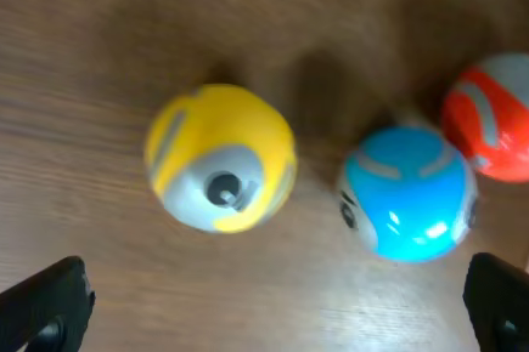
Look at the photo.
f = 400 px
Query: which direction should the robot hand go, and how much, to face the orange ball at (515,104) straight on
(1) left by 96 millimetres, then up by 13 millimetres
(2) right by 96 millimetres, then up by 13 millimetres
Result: 2
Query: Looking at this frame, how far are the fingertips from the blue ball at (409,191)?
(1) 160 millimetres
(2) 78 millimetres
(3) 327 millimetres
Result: 2
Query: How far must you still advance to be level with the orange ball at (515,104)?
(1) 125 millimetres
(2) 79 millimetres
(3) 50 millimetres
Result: 2
